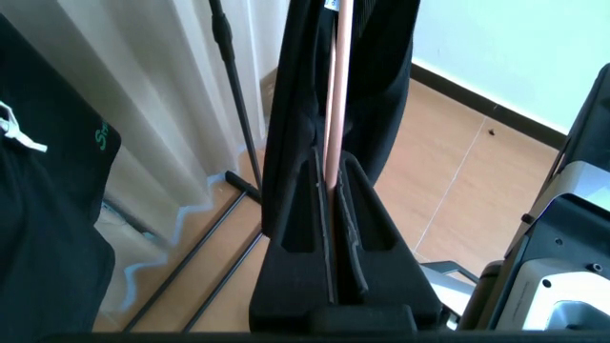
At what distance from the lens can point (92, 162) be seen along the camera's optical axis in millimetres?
551

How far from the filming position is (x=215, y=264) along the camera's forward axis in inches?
46.06

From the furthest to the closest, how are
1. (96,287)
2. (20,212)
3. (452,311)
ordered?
1. (452,311)
2. (96,287)
3. (20,212)

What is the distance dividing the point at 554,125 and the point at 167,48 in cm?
160.9

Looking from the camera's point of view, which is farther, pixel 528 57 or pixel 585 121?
pixel 528 57

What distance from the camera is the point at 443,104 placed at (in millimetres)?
1584

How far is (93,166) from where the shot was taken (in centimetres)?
55.4

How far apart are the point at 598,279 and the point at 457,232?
3.386 feet

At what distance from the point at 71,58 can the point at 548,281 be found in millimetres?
748

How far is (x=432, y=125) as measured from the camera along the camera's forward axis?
4.995ft

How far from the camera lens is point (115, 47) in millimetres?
618

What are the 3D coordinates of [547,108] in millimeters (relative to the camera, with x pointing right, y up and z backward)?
(1091, 282, -1350)

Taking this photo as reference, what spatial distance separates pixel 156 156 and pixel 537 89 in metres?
1.538

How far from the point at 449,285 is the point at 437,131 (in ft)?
2.720

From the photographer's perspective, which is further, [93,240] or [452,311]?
[452,311]

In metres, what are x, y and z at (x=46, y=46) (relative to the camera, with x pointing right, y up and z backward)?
(-0.409, 0.201, -0.488)

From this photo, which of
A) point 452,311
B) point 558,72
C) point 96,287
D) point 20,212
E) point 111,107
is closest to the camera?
point 20,212

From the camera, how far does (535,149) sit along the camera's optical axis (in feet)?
4.714

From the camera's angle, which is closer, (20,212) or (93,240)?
(20,212)

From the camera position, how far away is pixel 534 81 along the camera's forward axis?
131.0cm

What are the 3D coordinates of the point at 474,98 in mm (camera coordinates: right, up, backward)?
(859, 364, -1523)

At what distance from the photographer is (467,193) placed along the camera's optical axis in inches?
52.75

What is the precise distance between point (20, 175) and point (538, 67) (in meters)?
1.661
